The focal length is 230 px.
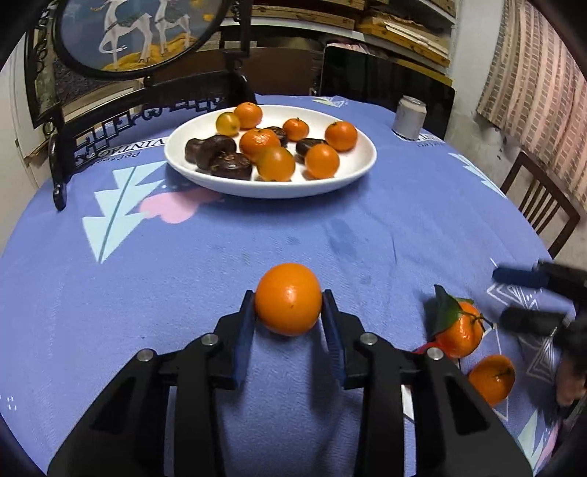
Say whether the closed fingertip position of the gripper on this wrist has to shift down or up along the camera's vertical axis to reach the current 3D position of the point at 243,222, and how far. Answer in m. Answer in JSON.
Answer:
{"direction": "up", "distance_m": 0.049}

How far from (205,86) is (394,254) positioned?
403 millimetres

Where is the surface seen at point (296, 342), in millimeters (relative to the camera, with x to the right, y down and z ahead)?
(3, 62, 126)

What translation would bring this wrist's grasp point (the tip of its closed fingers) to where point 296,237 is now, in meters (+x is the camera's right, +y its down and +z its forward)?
(0.005, -0.036, 0.052)

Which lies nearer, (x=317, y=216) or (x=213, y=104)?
(x=317, y=216)

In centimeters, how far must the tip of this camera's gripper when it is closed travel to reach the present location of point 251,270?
4.1

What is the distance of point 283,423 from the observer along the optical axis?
0.09 m

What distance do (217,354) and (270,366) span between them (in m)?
0.06

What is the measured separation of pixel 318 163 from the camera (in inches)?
8.23

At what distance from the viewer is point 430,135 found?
44.9 centimetres

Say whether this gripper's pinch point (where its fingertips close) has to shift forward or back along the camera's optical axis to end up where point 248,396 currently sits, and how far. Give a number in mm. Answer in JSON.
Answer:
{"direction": "back", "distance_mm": 30}

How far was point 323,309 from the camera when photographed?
113 mm

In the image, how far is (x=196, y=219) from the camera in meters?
0.18

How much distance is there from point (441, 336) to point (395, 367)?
8.6cm

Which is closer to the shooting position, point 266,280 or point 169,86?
point 266,280

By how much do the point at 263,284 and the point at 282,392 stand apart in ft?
0.21

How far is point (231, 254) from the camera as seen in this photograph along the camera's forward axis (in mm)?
165

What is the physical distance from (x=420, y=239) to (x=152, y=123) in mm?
426

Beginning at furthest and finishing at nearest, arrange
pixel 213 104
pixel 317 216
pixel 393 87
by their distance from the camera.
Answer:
pixel 393 87 → pixel 213 104 → pixel 317 216

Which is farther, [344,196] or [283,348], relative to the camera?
[344,196]

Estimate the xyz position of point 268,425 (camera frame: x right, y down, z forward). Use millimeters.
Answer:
(-12, 100, 90)

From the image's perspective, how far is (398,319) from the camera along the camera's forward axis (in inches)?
5.52

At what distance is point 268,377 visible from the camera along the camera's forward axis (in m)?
0.11

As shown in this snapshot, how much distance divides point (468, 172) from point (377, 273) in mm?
367

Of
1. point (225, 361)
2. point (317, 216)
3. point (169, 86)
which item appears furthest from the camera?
point (169, 86)

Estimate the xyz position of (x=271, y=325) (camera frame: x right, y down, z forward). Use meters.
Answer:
(-0.010, 0.042, 0.104)

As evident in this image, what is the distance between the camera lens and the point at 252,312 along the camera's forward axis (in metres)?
0.11
